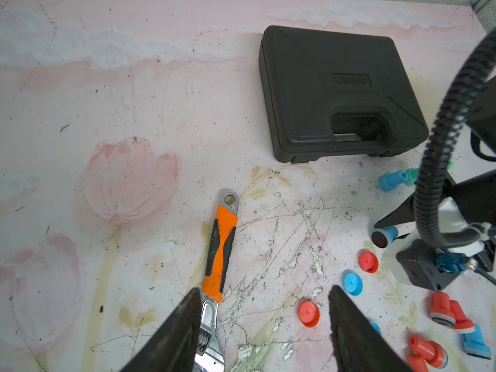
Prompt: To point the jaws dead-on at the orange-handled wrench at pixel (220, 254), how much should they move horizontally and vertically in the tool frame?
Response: left: 5.3 cm, down: 9.6 cm

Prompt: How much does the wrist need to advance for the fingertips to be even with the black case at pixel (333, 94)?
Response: 24.5 cm

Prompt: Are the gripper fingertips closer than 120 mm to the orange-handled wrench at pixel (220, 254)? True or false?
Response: false

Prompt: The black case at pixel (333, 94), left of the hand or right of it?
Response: right

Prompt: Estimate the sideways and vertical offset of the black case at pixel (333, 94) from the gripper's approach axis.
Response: right: 9.3 cm, up: 5.8 cm

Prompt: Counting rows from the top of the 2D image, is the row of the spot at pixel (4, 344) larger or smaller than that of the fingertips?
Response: larger

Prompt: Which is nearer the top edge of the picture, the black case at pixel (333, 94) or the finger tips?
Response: the black case at pixel (333, 94)

